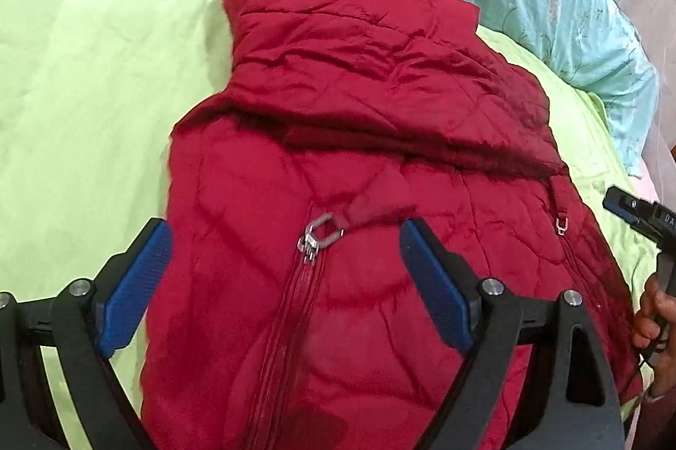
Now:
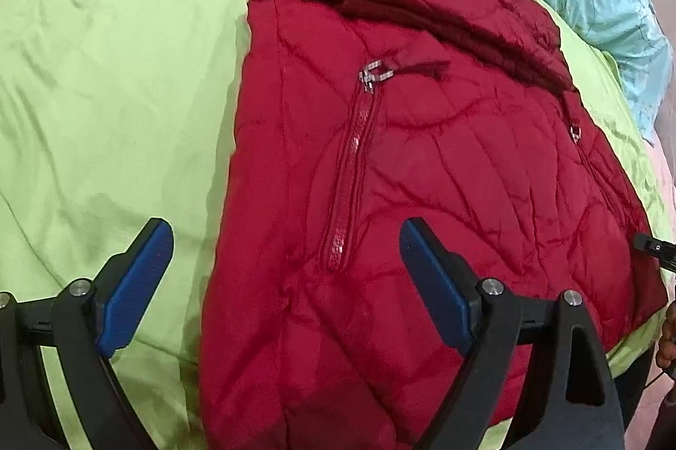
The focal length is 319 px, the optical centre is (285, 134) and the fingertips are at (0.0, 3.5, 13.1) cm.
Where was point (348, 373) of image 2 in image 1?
out of view
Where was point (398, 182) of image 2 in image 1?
[335, 377]
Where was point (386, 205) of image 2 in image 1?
[319, 402]
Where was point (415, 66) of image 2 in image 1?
[370, 220]
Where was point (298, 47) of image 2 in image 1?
[223, 214]
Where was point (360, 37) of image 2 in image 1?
[306, 177]
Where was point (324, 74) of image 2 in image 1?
[254, 251]
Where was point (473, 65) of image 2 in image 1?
[448, 183]
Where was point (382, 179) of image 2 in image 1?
[315, 376]
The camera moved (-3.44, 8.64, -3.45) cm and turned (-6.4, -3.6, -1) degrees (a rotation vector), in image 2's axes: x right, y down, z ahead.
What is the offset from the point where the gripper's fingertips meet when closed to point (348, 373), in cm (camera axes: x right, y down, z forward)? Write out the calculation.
Match in image 1: out of view, so can't triangulate
Depth by eye ≈ 11.1 cm
Right of the camera ≈ 2.8 cm
Down from the camera ≈ 10.6 cm
Offset = (right, down, depth) - fingertips = (2.8, 10.6, 11.1) - (0.0, 3.5, 13.1) = (2.8, 7.1, -2.0) cm
Is that point where the fingertips would close? no
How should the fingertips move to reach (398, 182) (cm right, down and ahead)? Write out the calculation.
Match in image 1: (335, 377)
Lens distortion: too large to triangulate
Depth by eye ≈ 18.0 cm
Right of the camera ≈ 6.7 cm
Down from the camera ≈ 2.8 cm
Offset = (right, down, depth) - fingertips = (6.7, 2.8, 18.0) - (0.0, 3.5, 13.1) = (6.7, -0.7, 4.9) cm
Is that point where the fingertips would close? no
